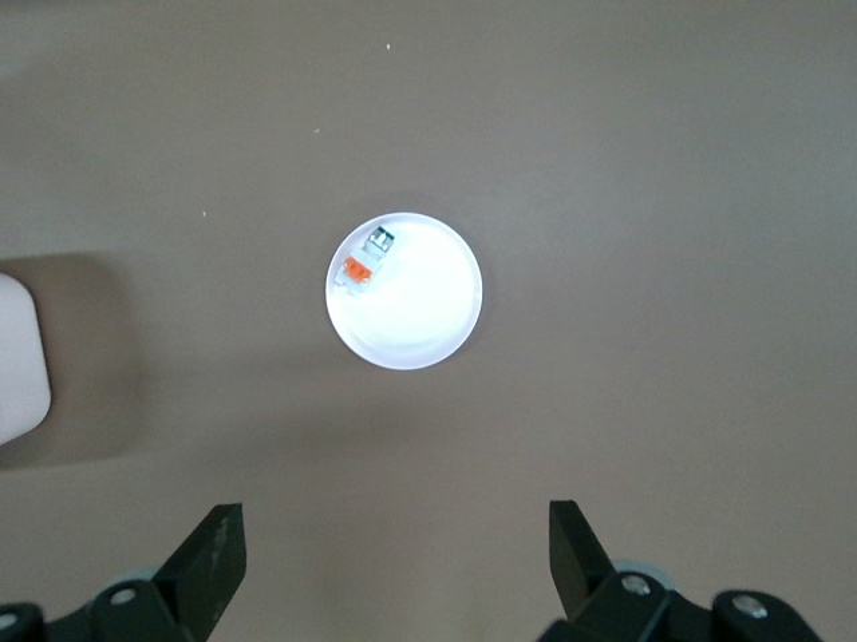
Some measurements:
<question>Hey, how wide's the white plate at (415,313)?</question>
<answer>approx. 186 mm</answer>
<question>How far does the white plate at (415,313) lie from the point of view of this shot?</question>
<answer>approx. 630 mm</answer>
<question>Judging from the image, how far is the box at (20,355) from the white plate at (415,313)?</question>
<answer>approx. 451 mm</answer>
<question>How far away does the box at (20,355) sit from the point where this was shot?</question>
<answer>approx. 580 mm</answer>
